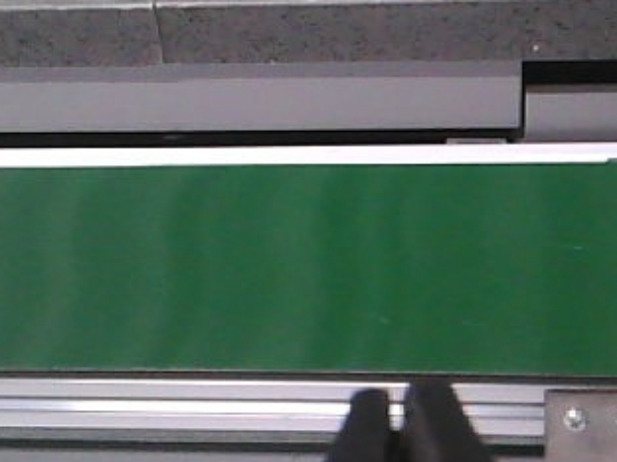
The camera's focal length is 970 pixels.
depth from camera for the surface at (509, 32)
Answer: about 22.2 inches
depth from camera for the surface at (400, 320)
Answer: about 13.2 inches
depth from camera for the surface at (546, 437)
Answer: about 12.0 inches
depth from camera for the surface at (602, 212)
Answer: about 15.0 inches
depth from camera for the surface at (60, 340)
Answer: about 13.7 inches
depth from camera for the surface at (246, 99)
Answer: about 24.9 inches
